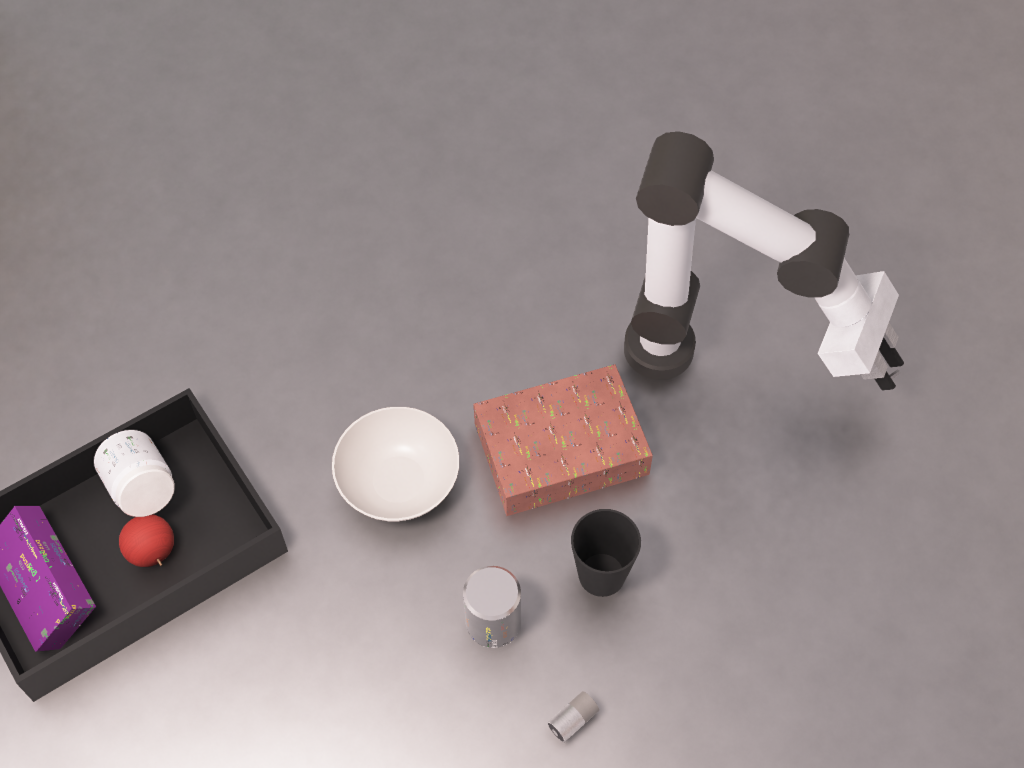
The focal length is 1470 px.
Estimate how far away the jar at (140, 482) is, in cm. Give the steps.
Physical span ≈ 11.7 cm
Opposite edges: (113, 435), (156, 511)
Span in the image = √((156 - 113)² + (511 - 435)²) = 87 px
Depth = focal length × physical span / span in the image = 1470 × 11.7 / 87 = 197.7 cm
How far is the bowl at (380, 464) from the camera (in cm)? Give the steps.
Physical span ≈ 17.4 cm
Opposite edges: (332, 464), (458, 464)
Span in the image = 458 - 332 = 126 px
Depth = focal length × physical span / span in the image = 1470 × 17.4 / 126 = 203.0 cm
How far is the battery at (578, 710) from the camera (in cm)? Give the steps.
Physical span ≈ 6.6 cm
Opposite edges: (554, 733), (592, 699)
Span in the image = √((592 - 554)² + (733 - 699)²) = 51 px
Depth = focal length × physical span / span in the image = 1470 × 6.6 / 51 = 190.2 cm
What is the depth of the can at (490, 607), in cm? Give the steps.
Physical span ≈ 7.1 cm
Opposite edges: (464, 607), (520, 607)
Span in the image = 520 - 464 = 56 px
Depth = focal length × physical span / span in the image = 1470 × 7.1 / 56 = 186.4 cm
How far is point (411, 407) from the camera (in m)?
2.133
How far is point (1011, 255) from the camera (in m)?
2.259
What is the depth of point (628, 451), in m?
2.027
